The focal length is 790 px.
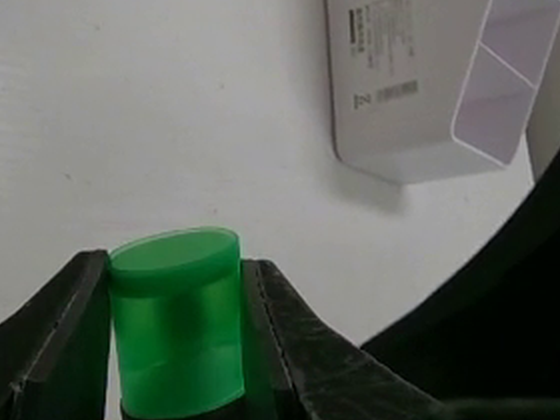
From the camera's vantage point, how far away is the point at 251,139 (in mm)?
394

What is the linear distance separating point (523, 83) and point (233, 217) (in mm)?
211

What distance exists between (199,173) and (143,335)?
0.702ft

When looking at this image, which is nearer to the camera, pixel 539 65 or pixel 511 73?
pixel 511 73

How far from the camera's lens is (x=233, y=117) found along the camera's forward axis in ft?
1.260

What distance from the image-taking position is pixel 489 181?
0.664 metres

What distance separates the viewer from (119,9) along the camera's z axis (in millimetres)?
328

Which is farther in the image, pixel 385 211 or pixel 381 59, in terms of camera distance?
pixel 385 211

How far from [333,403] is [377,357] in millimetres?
122

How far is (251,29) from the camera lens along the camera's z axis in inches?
16.14

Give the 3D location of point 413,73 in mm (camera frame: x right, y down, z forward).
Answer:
(72, -75, 436)

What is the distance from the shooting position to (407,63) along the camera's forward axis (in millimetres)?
440

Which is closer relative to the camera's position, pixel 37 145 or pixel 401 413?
pixel 401 413

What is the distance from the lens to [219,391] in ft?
0.505

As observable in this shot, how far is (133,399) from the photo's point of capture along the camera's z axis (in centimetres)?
15.3

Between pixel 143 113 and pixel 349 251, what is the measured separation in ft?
0.563

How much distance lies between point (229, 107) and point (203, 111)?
0.82 inches

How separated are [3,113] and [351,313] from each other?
243mm

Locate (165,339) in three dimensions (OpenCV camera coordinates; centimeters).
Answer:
(-2.2, 2.4, 14.7)

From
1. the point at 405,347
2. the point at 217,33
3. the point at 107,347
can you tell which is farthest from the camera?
the point at 217,33

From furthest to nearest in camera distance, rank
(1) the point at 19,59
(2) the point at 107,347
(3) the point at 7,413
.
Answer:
(1) the point at 19,59
(2) the point at 107,347
(3) the point at 7,413

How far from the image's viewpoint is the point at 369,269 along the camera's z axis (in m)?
0.474

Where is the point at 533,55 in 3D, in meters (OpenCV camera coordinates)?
(0.155, -0.096, 0.495)
